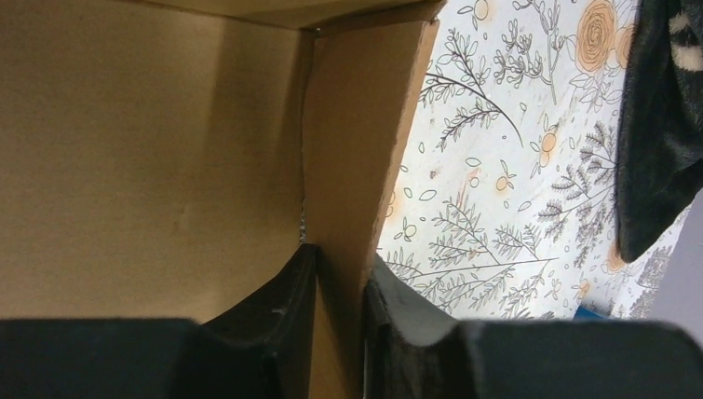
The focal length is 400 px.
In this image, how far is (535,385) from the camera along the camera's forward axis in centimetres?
3.1

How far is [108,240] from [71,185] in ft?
0.072

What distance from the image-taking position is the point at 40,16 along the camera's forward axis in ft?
0.336

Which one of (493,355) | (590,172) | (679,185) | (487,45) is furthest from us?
(679,185)

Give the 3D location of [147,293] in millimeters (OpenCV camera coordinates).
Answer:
(-75, 34, 145)

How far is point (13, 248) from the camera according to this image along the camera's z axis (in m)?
0.118

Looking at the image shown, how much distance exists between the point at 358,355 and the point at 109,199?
9.4cm

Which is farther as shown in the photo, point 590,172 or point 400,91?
point 590,172

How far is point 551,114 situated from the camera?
23.1 cm

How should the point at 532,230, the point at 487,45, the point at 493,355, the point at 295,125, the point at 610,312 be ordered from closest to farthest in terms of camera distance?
the point at 493,355
the point at 295,125
the point at 487,45
the point at 532,230
the point at 610,312

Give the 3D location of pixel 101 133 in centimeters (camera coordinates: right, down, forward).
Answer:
(-7.7, -2.0, 12.1)

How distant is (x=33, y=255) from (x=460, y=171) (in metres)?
0.177

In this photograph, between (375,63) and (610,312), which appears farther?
(610,312)

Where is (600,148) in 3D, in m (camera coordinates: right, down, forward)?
(0.164, -0.034, 0.270)

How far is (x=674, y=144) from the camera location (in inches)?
11.89

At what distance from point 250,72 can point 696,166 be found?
372mm

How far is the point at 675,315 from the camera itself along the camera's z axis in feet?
1.486

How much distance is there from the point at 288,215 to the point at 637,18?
0.820ft

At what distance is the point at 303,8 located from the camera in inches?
4.66

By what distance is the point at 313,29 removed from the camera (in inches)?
5.67

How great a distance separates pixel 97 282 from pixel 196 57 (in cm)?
8.3

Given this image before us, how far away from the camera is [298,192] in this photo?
0.536ft
